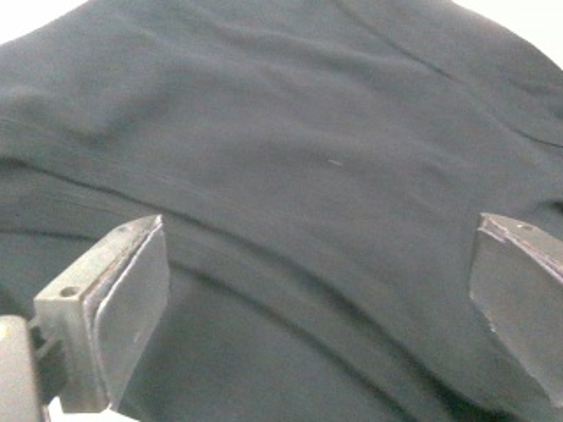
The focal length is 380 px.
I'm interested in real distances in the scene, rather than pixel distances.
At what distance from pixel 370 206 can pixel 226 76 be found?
10.1cm

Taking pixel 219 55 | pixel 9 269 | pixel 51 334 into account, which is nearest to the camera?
pixel 51 334

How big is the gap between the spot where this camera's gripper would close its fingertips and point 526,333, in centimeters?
5.7

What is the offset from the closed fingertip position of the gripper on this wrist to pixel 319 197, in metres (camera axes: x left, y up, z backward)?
(-0.009, 0.014, -0.071)

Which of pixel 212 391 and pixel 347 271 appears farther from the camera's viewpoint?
pixel 347 271

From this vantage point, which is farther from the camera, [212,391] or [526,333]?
[212,391]

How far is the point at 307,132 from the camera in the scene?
0.653ft

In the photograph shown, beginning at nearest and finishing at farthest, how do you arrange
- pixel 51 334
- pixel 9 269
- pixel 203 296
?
pixel 51 334
pixel 9 269
pixel 203 296

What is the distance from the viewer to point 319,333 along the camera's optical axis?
15.1 cm

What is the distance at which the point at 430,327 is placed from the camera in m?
0.172

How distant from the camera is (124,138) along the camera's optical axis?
17.2 cm

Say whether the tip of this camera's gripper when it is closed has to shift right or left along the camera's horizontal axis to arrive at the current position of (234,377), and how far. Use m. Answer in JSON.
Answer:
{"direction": "left", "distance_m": 0.026}

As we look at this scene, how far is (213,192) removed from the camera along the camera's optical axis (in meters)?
0.170

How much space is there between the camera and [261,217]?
0.171 meters

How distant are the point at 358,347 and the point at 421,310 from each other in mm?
39

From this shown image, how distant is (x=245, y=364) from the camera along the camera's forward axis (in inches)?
5.32

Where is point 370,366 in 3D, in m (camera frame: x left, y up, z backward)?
(-0.036, -0.063, -0.154)

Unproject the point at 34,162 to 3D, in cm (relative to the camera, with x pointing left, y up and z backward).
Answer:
(9.6, 1.9, -14.8)

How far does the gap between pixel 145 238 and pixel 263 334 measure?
3.03 inches

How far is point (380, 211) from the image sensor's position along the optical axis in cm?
19.1

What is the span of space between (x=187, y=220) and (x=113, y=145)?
0.048m

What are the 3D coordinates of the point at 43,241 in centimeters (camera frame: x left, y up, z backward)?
(8.6, -1.1, -13.7)

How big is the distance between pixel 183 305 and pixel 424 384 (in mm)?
107

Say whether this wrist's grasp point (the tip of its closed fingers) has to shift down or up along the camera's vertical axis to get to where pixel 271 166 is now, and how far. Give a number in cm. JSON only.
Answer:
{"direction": "up", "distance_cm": 2.9}

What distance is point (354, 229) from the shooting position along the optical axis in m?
0.182

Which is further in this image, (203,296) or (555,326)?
(203,296)

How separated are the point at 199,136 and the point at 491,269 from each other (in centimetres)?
13.8
